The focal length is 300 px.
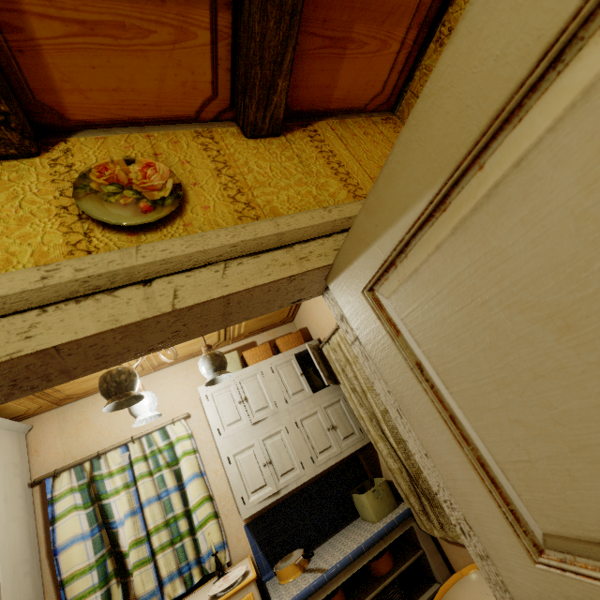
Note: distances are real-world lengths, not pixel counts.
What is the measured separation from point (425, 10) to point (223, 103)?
36.3 inches

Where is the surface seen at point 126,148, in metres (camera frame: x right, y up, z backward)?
(-0.61, 0.53, -1.05)

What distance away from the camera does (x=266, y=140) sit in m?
1.25

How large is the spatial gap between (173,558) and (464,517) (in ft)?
8.81

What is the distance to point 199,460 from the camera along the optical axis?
9.22 feet

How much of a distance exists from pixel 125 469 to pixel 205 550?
0.99m

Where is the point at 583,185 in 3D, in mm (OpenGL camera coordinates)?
(359, 145, -380)

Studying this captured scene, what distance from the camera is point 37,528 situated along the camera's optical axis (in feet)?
7.88

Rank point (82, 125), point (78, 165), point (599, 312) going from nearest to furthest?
point (599, 312) → point (78, 165) → point (82, 125)

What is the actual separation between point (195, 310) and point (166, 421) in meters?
2.66

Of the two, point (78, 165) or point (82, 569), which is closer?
point (78, 165)

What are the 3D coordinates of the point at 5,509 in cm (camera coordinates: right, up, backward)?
(-209, -148, -212)

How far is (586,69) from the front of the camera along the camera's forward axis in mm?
354

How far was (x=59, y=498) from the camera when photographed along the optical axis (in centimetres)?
246

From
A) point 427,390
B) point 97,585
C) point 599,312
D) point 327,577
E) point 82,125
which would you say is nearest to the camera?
point 599,312

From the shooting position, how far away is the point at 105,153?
1.02 meters

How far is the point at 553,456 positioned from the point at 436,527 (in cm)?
229

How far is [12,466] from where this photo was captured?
92.7 inches

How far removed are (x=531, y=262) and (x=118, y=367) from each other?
1854mm

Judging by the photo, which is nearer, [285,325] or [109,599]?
[109,599]

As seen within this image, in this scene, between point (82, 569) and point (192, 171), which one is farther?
point (82, 569)

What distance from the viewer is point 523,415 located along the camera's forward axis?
54cm

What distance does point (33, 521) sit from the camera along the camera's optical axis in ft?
7.79
